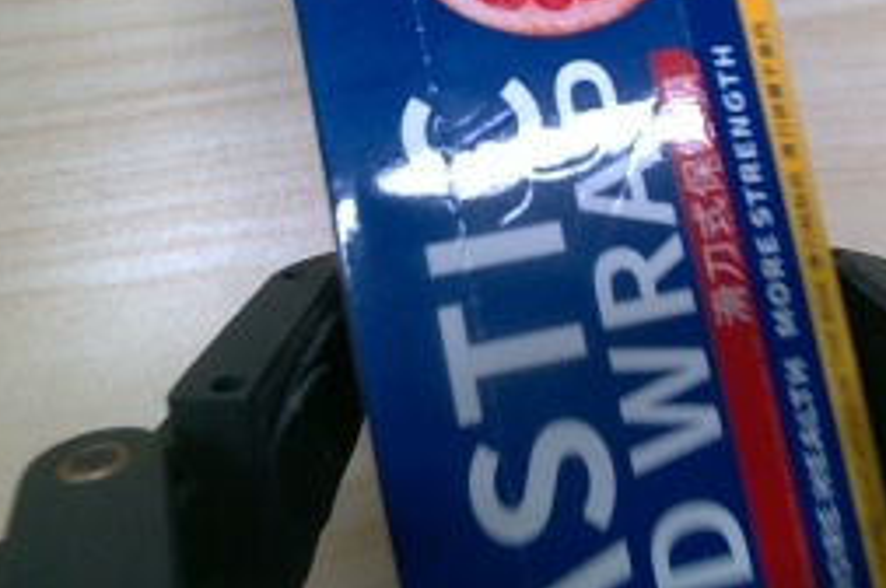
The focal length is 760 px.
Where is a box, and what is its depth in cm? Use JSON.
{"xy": [618, 425], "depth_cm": 7.3}
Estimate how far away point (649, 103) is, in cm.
7.9
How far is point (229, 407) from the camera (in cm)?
6.5
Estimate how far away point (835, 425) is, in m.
0.076
